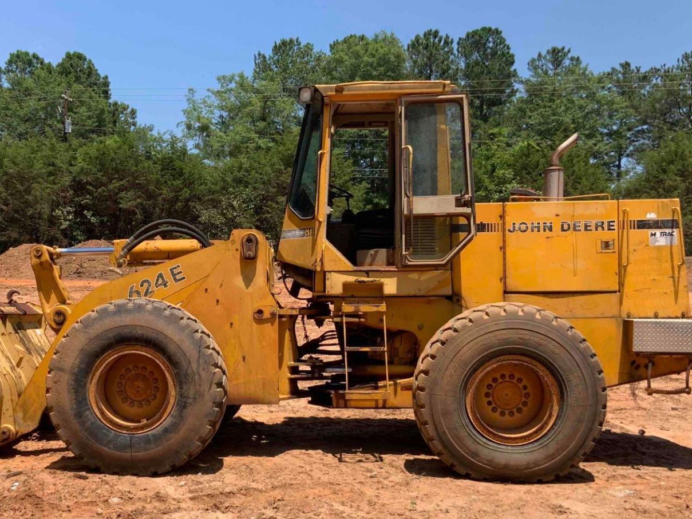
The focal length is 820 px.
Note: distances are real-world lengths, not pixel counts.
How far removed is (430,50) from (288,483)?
61.5m

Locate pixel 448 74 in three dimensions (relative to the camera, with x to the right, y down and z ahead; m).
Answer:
(7.54, -13.82, 63.33)

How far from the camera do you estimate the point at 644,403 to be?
9520mm

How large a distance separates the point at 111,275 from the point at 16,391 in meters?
22.7

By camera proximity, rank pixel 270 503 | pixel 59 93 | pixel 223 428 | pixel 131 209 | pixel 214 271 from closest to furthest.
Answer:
pixel 270 503 → pixel 214 271 → pixel 223 428 → pixel 131 209 → pixel 59 93

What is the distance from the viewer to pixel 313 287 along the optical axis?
648 centimetres

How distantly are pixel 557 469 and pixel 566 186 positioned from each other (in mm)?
34114

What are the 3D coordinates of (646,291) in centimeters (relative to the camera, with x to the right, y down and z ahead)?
(225, 25, 643)

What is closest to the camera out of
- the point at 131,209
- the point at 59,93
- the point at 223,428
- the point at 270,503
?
the point at 270,503

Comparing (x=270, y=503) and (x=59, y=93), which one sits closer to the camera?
(x=270, y=503)

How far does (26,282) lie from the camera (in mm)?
24901

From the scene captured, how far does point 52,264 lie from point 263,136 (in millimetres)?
41182

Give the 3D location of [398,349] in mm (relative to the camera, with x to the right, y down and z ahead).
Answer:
(410, 718, 6590)

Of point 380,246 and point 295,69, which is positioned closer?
point 380,246

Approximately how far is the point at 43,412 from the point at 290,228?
249 centimetres

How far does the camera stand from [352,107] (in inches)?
258

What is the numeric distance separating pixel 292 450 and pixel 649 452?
302cm

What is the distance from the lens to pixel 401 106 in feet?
20.9

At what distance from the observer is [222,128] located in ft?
169

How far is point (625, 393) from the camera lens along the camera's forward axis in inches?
397

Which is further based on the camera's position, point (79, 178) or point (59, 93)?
point (59, 93)

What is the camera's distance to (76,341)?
18.8 ft

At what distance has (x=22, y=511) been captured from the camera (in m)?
4.74
